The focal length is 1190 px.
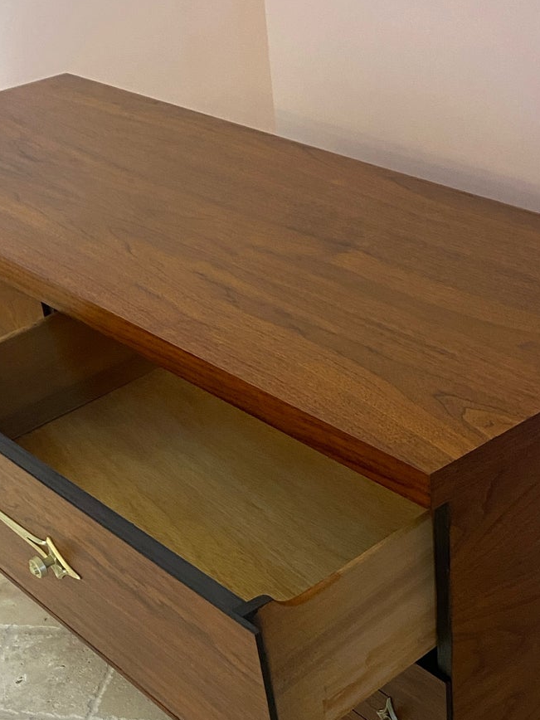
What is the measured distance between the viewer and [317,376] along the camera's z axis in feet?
3.15

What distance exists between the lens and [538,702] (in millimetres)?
1015

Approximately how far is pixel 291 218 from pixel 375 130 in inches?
15.2

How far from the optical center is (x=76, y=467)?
1298mm

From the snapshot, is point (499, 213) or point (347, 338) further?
point (499, 213)

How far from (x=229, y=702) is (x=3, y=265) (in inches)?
21.3

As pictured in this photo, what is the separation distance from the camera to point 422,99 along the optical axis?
1510 mm

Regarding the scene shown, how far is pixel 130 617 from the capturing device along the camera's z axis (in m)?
1.04

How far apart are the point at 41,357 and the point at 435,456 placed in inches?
24.8

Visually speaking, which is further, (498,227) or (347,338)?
(498,227)

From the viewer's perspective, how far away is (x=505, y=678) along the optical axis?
965 millimetres

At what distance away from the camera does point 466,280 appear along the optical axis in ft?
3.61

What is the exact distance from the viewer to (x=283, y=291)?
111 centimetres

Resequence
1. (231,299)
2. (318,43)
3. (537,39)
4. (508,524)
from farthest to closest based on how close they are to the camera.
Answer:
(318,43) > (537,39) > (231,299) > (508,524)

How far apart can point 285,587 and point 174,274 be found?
320 millimetres

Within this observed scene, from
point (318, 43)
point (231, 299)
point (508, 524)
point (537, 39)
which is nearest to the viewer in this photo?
point (508, 524)

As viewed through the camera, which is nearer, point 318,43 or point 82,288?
point 82,288

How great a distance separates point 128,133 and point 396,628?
894mm

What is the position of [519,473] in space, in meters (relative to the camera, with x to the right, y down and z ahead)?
(0.19, 0.08, 0.88)

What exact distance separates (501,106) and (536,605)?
0.66 m

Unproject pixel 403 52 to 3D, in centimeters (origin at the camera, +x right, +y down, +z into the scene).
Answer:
(16, -37, 151)

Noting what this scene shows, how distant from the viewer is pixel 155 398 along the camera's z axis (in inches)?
55.7

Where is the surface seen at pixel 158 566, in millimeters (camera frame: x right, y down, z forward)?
(-88, 161, 916)
